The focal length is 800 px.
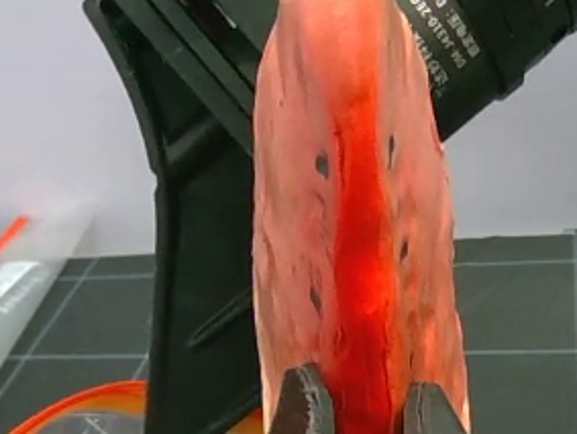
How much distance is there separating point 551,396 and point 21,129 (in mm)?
550

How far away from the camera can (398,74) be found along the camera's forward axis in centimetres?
11.9

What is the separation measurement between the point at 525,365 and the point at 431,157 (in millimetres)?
423

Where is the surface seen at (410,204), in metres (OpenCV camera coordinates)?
(0.019, -0.002, 0.125)

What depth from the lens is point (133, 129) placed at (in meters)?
0.767

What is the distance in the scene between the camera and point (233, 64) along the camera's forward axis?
0.188 m

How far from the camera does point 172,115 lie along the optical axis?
19.8cm

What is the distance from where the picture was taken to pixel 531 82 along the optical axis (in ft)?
2.117

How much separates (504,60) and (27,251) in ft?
2.240

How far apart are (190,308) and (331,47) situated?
115mm

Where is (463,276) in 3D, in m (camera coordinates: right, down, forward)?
(0.138, 0.046, 0.618)

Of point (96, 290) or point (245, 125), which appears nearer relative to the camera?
point (245, 125)

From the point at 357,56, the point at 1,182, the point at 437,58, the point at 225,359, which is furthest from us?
the point at 1,182

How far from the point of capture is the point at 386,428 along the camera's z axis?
4.69 inches

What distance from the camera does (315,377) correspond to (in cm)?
12.8

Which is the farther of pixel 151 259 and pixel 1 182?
pixel 1 182

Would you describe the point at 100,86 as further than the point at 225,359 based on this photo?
Yes

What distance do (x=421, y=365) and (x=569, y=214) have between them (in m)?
0.614

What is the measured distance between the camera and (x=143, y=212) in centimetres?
82.0

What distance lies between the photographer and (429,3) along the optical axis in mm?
182

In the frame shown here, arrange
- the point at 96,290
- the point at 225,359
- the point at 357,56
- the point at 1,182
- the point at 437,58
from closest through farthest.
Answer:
the point at 357,56, the point at 437,58, the point at 225,359, the point at 96,290, the point at 1,182

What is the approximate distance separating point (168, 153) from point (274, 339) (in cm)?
7.1

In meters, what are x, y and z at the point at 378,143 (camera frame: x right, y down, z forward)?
(0.013, -0.010, 0.113)
